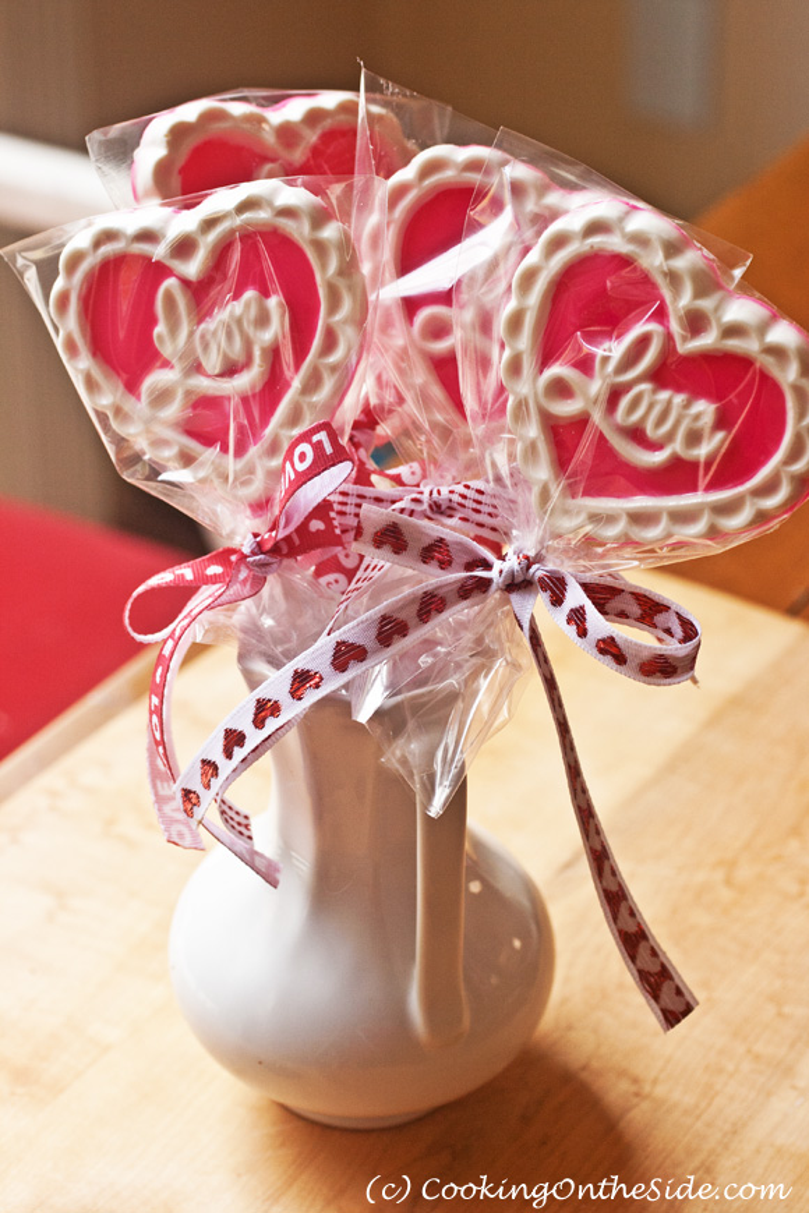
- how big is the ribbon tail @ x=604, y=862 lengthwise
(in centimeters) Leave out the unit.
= 11.3
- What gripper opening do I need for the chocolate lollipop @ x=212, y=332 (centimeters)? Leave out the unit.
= 7.4
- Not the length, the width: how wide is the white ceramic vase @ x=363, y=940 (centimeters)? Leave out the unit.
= 9.8
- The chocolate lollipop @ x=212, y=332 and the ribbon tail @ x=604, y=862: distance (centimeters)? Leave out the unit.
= 15.9
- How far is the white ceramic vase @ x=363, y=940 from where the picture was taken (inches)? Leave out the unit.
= 20.9
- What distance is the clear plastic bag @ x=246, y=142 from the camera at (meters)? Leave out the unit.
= 0.538
